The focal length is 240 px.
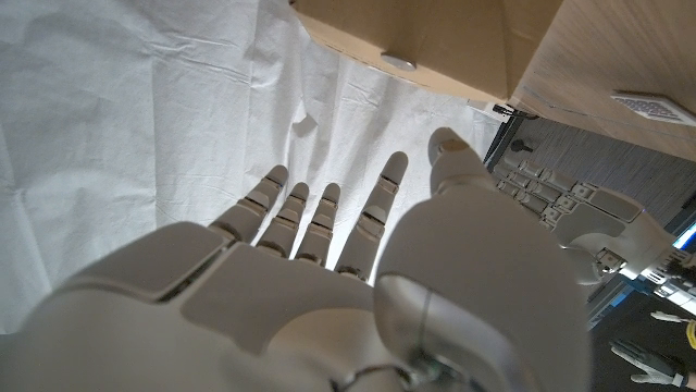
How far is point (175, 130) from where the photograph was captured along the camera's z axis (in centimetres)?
52.2

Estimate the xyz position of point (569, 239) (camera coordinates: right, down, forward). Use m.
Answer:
(0.312, 0.047, 0.333)

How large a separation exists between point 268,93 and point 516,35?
21.02 inches

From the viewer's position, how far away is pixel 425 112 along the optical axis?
0.783 m

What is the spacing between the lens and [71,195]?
1.665 feet

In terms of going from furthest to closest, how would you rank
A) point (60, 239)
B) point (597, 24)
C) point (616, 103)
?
point (60, 239) > point (616, 103) > point (597, 24)

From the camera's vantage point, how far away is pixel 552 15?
0.139 metres

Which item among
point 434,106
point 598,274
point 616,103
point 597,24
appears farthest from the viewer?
point 434,106

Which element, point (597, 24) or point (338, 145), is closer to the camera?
point (597, 24)

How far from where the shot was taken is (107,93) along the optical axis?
0.456 meters

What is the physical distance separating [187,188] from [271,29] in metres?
0.392

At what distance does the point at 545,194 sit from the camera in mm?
362

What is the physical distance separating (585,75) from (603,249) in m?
0.209

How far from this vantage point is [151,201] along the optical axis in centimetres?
57.8

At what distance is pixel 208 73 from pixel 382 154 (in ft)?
1.645

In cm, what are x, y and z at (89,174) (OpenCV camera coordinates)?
(-52.9, -5.2, 50.3)

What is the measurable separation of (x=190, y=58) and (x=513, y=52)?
548mm

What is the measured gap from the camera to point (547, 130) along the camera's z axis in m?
1.707

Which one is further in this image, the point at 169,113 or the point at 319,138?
the point at 319,138

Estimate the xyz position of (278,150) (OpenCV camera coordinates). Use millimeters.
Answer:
(-171, -125, 640)

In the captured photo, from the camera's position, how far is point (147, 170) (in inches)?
21.36

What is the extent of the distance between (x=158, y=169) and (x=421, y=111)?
0.736 m
